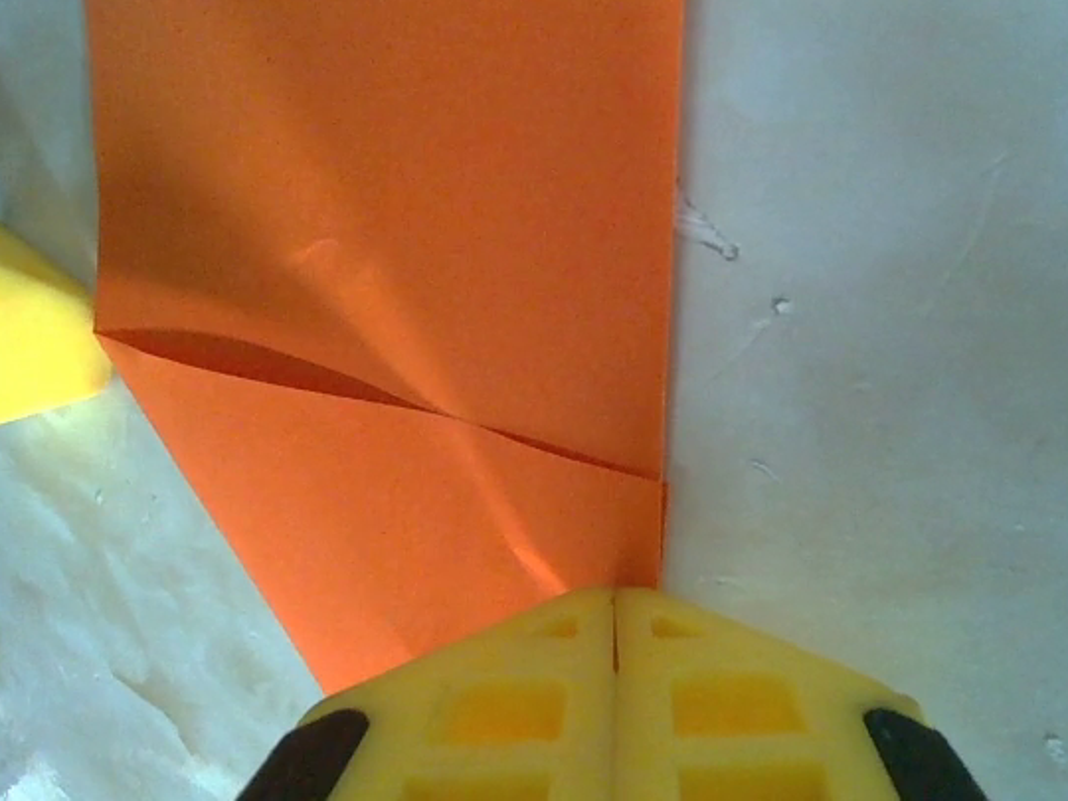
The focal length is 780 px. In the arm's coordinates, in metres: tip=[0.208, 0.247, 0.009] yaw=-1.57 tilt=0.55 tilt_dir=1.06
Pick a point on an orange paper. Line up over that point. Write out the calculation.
Orange paper: at (384, 70)
Where the gripper would land: (618, 622)
Gap right in the picture ≈ -0.031 m
Gap up in the picture ≈ 0.066 m
Picture right, in the arm's axes = (cos(yaw), sin(yaw)) = (cos(-1.57), sin(-1.57)) = (0.001, -1.000)
Picture up, in the arm's axes = (-sin(yaw), cos(yaw)) = (1.000, 0.001)
Move = gap right × picture right + gap up × picture up = -0.031 × (0.001, -1.000) + 0.066 × (1.000, 0.001) = (0.066, 0.031) m
Target = tip + move = (0.208, 0.247) + (0.066, 0.031) = (0.274, 0.278) m
Distance to move = √(0.066² + 0.031²) = 0.073 m
Lined up to begin with (within 0.02 m)? 0.073 ≥ 0.02, so no
